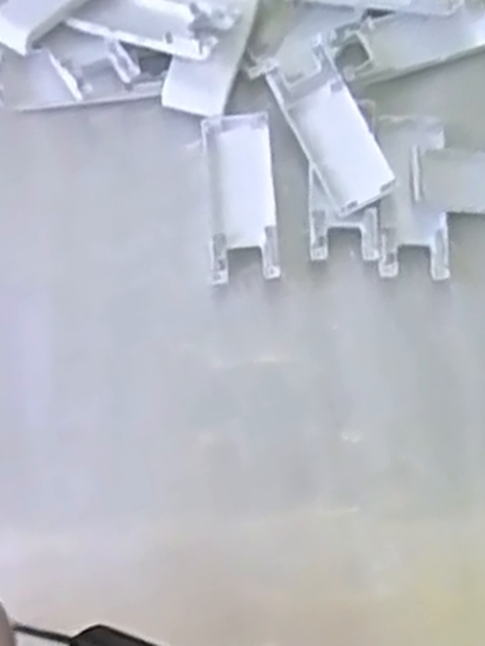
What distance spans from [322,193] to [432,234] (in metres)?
0.07

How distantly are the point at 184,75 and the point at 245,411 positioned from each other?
0.21 m

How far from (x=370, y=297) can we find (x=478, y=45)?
19.3cm

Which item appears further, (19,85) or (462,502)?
(19,85)

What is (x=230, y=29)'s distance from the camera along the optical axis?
0.60 meters

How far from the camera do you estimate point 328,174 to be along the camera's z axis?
0.58m

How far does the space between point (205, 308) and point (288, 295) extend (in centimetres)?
4.7

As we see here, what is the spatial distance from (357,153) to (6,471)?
269mm

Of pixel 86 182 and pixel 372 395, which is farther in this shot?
pixel 86 182

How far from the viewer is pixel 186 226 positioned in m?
0.57

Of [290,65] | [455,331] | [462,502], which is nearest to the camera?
[462,502]

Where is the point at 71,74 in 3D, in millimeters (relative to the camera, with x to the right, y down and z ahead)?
(-101, -147, 606)

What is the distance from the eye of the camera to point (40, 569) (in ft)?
1.59

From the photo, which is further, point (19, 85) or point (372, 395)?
point (19, 85)

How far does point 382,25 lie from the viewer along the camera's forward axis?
0.63m

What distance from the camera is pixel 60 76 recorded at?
0.61m

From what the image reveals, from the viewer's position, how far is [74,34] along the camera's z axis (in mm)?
610

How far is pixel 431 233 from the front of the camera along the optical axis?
567mm

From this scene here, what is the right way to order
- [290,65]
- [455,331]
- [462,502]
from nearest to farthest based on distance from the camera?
[462,502]
[455,331]
[290,65]

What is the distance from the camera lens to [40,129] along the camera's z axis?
603 mm

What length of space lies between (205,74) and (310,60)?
2.46 inches

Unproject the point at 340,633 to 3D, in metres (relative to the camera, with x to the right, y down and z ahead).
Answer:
(0.049, 0.155, 0.478)

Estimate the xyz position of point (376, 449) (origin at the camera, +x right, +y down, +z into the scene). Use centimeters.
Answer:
(7.1, 6.7, 51.0)
